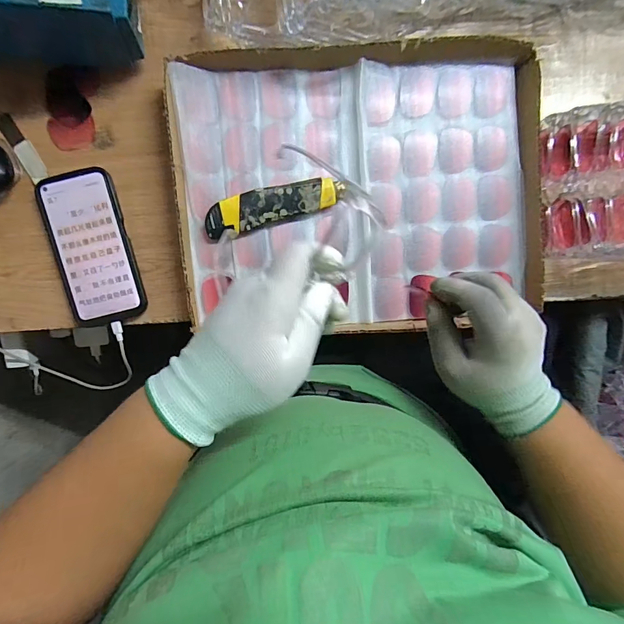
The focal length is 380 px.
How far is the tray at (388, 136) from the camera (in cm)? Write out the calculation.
Edges: (173, 185), (540, 185)
Physical size across the view ≈ 39.3 cm
Apparent size = 540 − 173 = 367 px
Distance from the camera = focal length × physical size ÷ apparent size = 380 × 39.3 ÷ 367 = 40.7 cm
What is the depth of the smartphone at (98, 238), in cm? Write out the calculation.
Edges: (66, 172), (111, 323)
Physical size across the view ≈ 17.3 cm
Apparent size = √((111 − 66)² + (323 − 172)²) = 158 px
Distance from the camera = focal length × physical size ÷ apparent size = 380 × 17.3 ÷ 158 = 41.6 cm
